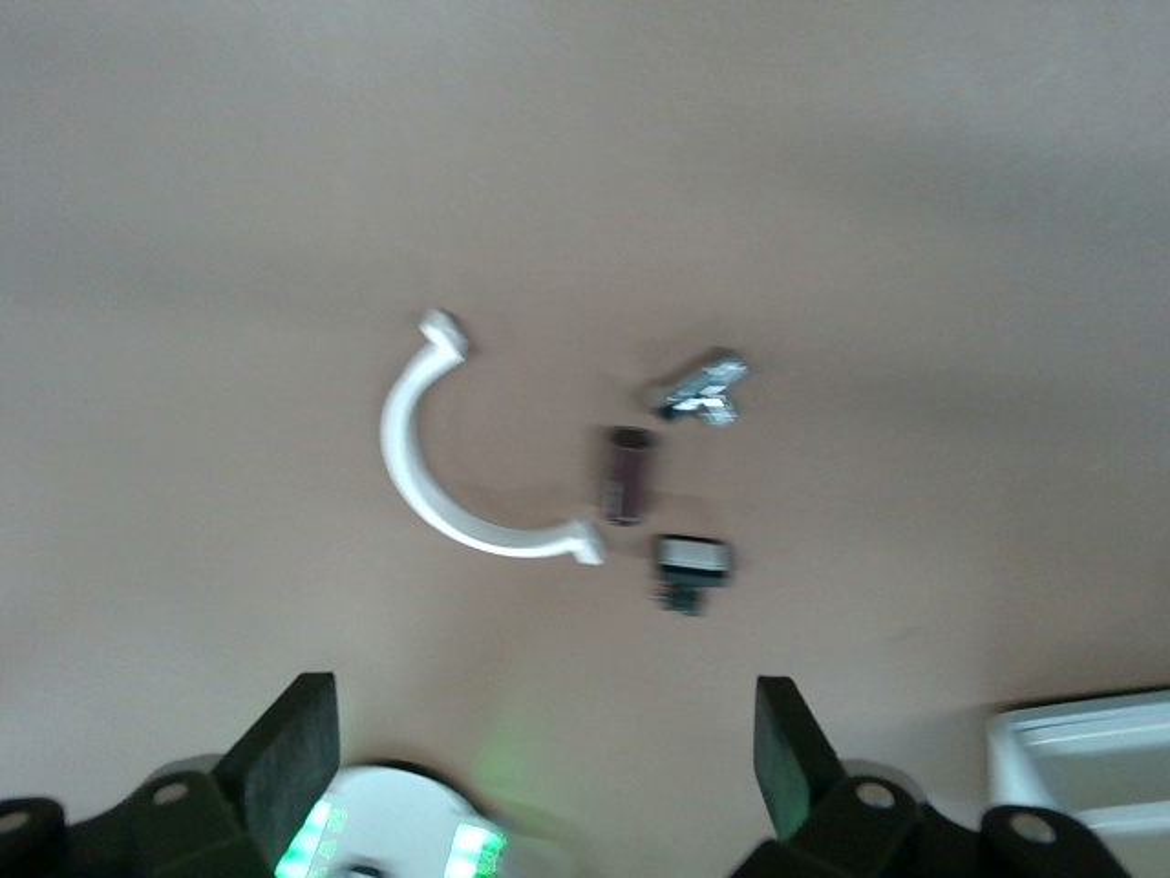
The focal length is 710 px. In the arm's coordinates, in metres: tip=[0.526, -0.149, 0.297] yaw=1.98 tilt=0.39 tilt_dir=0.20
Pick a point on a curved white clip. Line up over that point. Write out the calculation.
Curved white clip: pixel (578, 538)
Where the gripper would land: (613, 327)
Offset right in the picture ≈ -0.024 m
Offset up in the picture ≈ -0.146 m
Picture right, in the arm's axes = (cos(yaw), sin(yaw)) = (cos(1.98), sin(1.98)) = (-0.398, 0.917)
Picture up, in the arm's axes = (-sin(yaw), cos(yaw)) = (-0.917, -0.398)
Move = offset right * picture right + offset up * picture up = -0.024 * (-0.398, 0.917) + (-0.146) * (-0.917, -0.398) = (0.143, 0.036) m
New position = tip + move = (0.526, -0.149) + (0.143, 0.036) = (0.669, -0.113) m
Length of the move = sqrt(0.143^2 + 0.036^2) = 0.147 m
Lined up before moving (within 0.02 m)? 0.147 >= 0.02, so no
